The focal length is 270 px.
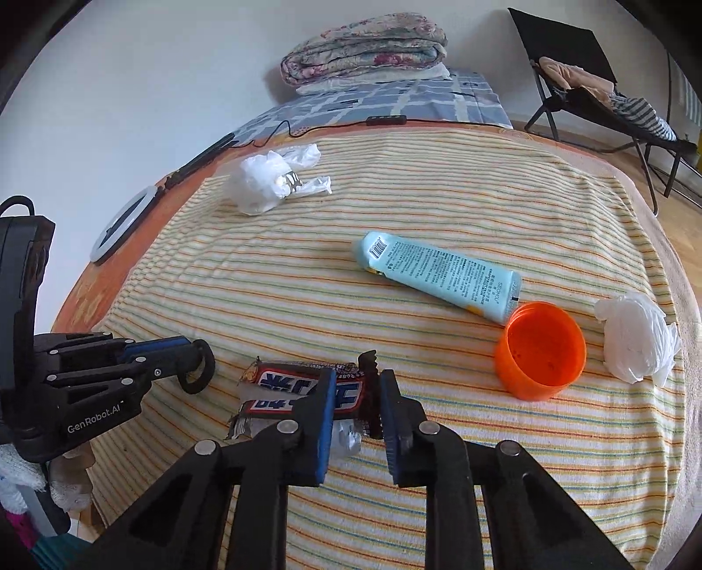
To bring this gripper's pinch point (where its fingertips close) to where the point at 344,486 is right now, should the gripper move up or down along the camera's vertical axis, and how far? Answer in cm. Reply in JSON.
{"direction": "down", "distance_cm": 4.6}

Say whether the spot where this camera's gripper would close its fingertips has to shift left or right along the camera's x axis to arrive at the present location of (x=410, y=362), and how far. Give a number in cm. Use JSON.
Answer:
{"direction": "right", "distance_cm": 2.8}

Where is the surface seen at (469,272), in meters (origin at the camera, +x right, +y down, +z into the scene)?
(0.067, -0.018, 0.145)

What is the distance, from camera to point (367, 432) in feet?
0.358

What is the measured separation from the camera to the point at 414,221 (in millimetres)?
188

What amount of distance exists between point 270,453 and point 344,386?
57mm

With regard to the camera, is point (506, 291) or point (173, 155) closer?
point (506, 291)

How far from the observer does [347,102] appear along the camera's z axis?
641 millimetres

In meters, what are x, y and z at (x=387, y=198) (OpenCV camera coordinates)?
(0.029, -0.088, 0.211)

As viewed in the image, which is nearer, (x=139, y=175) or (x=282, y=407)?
(x=282, y=407)

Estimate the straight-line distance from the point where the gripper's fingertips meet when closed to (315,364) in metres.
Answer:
0.024

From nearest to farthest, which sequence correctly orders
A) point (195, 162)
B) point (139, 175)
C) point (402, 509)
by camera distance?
1. point (402, 509)
2. point (195, 162)
3. point (139, 175)

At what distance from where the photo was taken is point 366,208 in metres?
0.209

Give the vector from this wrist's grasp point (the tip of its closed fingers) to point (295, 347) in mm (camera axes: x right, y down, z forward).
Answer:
(-34, -12, 21)

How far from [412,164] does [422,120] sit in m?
0.217

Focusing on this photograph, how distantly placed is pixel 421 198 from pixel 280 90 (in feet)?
4.464

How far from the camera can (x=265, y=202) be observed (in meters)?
0.213

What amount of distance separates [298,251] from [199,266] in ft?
0.341

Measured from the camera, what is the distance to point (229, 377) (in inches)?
5.83

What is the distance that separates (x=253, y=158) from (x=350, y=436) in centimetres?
20.9

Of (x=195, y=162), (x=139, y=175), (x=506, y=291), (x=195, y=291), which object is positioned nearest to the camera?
(x=506, y=291)

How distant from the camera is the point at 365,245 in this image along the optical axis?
0.158 m

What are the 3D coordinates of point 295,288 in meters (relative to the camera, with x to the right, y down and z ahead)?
(-0.038, -0.011, 0.176)

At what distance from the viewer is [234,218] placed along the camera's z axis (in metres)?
0.254

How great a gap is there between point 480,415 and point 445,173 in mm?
205

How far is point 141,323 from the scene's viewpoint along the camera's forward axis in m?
0.200
